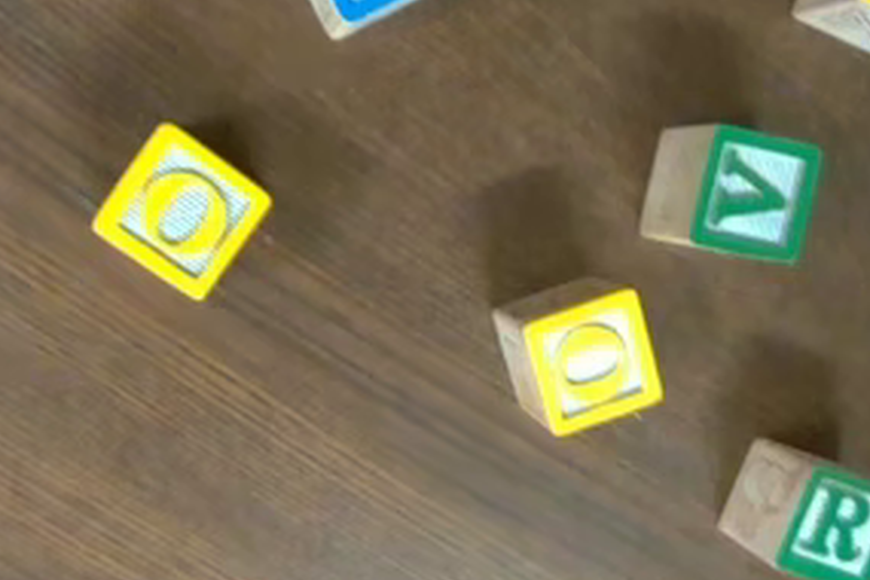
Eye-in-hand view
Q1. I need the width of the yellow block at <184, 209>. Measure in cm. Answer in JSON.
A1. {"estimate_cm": 3.1}

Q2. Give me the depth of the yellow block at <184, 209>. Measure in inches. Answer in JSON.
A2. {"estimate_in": 9.0}

